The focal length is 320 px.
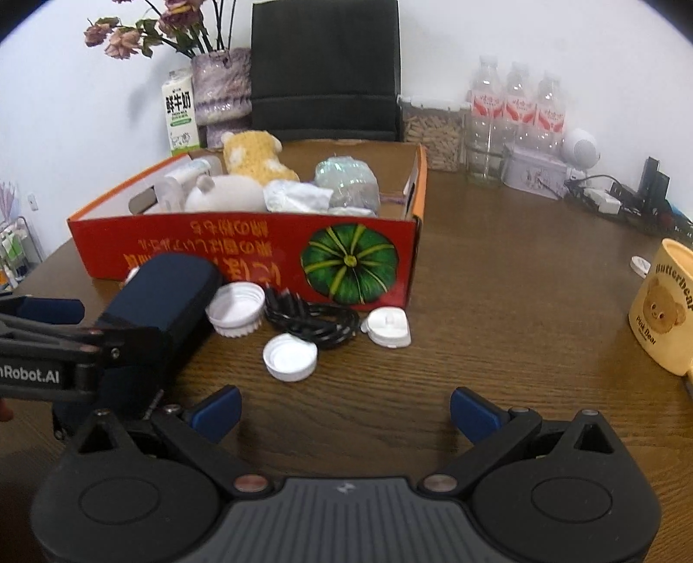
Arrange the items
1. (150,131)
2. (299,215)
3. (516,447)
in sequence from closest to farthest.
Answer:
1. (516,447)
2. (299,215)
3. (150,131)

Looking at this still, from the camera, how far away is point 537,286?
0.241 meters

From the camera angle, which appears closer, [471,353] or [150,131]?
[471,353]

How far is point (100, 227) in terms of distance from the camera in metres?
0.210

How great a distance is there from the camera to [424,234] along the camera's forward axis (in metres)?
0.305

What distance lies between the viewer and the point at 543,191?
0.425 metres

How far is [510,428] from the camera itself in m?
0.077

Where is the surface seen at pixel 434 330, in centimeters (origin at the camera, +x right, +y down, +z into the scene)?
(5.6, 1.1, 20.3)

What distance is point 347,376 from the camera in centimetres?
17.8

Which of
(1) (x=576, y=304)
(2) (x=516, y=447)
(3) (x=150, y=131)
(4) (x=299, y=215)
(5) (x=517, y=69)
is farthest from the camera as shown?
(3) (x=150, y=131)

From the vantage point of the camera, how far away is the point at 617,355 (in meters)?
0.177

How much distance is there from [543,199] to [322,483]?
52.1 cm

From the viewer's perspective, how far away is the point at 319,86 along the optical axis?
431 mm

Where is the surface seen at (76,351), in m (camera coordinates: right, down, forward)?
(-0.103, 0.014, 0.089)

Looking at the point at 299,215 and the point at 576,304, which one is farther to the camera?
the point at 576,304

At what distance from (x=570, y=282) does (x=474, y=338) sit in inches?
5.55

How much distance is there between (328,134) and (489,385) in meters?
0.475

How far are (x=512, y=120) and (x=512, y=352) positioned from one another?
1.541 ft

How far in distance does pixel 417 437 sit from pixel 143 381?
144 mm

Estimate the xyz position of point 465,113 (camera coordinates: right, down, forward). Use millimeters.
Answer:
(185, -314, 411)

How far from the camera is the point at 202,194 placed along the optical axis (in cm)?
24.6

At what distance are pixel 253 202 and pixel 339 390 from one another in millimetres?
189

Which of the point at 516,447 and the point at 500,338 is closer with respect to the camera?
the point at 516,447
